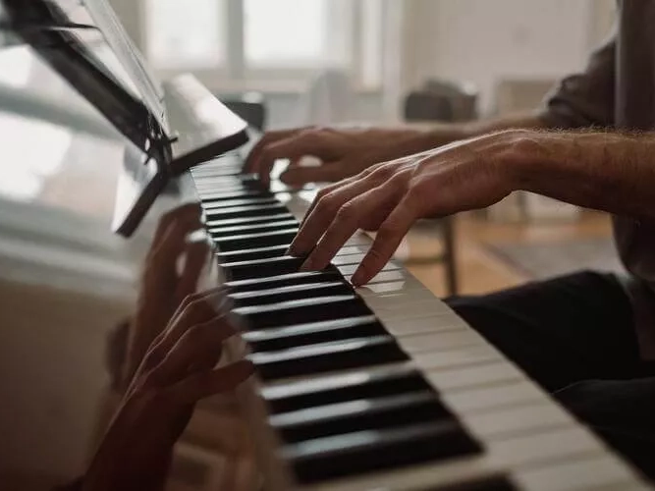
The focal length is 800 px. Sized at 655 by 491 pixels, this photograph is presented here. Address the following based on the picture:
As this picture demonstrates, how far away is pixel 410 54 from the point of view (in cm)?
374

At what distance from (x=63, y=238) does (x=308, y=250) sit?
327mm

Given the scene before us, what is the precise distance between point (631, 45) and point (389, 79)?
9.02 ft

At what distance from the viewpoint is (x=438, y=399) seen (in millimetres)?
434

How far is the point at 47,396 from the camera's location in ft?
2.01

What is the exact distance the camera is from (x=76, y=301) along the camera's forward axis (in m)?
0.74

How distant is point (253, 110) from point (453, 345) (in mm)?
997

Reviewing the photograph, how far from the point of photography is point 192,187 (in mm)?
964

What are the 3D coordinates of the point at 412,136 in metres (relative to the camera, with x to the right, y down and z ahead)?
(0.12, -0.15, 1.13)

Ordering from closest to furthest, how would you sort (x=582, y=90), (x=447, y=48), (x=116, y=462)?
(x=116, y=462) → (x=582, y=90) → (x=447, y=48)

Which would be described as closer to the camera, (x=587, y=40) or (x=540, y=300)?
(x=540, y=300)

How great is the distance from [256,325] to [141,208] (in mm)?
400

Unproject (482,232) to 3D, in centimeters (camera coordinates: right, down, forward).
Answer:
(71, -6, 366)

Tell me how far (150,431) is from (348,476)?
0.22 metres

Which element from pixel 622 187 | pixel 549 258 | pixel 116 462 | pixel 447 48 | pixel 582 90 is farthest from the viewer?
pixel 447 48

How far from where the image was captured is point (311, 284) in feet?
2.01

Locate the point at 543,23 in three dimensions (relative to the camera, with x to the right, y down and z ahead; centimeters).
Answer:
(105, -108, 388)

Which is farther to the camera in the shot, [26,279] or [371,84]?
[371,84]

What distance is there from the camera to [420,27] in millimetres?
3776

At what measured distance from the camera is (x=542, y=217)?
12.6 ft

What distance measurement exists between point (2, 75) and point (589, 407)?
82cm

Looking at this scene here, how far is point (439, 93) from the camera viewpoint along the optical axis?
273cm

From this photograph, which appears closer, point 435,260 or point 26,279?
point 26,279
